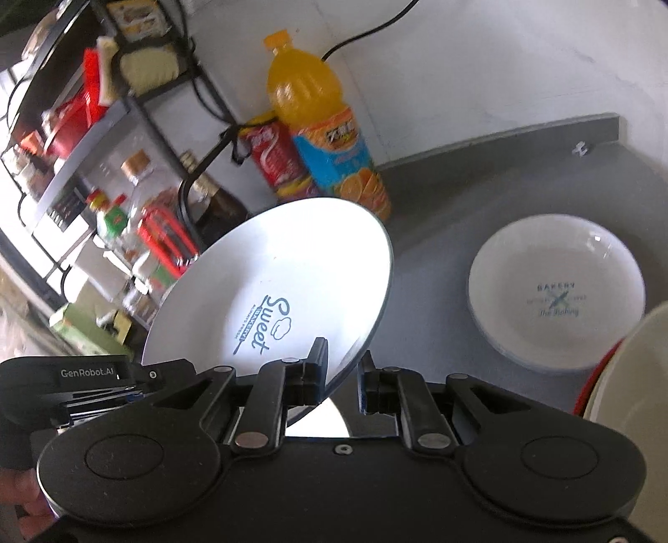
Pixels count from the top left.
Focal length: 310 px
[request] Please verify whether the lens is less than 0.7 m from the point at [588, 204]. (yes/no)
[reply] Yes
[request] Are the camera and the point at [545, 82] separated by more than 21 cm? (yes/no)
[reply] Yes
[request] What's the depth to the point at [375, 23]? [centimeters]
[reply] ~29.7 cm
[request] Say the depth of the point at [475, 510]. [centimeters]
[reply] ~3.7 cm
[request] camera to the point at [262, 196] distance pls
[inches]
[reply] ~19.4 in
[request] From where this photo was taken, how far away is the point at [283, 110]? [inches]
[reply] ~12.5 in
